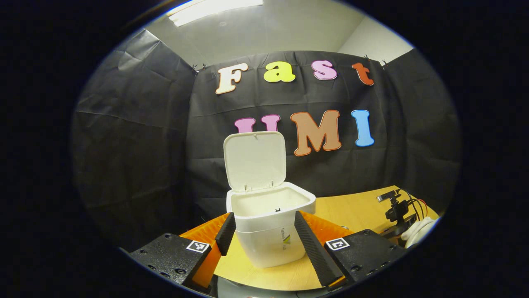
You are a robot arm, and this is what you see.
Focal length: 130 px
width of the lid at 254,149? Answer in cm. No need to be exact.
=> 19
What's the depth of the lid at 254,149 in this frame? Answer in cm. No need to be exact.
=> 37
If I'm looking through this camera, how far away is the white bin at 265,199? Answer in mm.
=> 392
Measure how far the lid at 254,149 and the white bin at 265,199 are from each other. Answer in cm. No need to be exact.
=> 18
